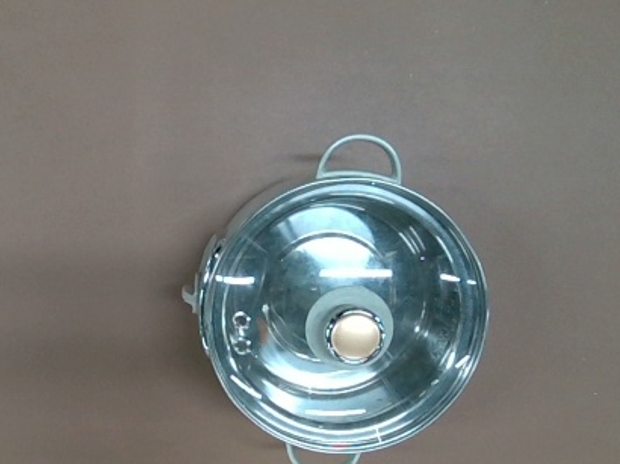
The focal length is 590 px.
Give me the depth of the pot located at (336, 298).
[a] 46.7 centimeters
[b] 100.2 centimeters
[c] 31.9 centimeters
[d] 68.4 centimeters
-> a
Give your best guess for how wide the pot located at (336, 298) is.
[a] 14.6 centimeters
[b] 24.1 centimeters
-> b
